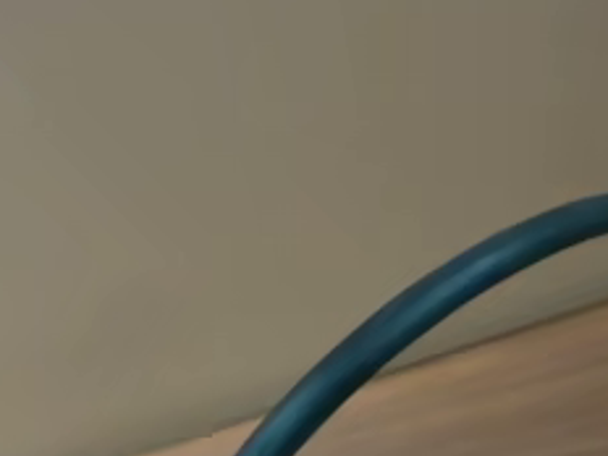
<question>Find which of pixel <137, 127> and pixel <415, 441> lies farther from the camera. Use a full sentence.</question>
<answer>In this photo, of pixel <137, 127> and pixel <415, 441>, the more distant one is pixel <415, 441>.</answer>
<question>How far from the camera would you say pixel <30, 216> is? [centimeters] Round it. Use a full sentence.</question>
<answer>The estimated depth of pixel <30, 216> from the camera is 51 centimeters.</answer>
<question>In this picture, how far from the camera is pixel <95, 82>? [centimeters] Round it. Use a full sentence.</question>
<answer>From the lens, pixel <95, 82> is about 45 centimeters away.</answer>
